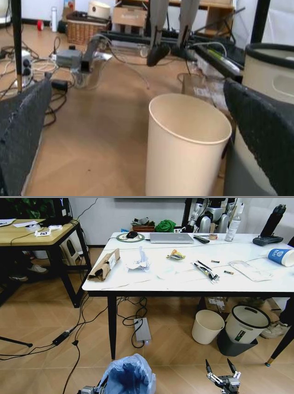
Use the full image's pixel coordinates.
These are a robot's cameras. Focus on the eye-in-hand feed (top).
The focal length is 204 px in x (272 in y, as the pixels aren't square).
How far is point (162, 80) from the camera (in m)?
1.53
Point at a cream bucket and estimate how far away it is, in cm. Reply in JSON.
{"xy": [184, 151], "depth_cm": 49.2}
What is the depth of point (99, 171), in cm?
74.8
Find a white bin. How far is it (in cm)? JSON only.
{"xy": [278, 76], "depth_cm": 37.4}
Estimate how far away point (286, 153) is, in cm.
7.8
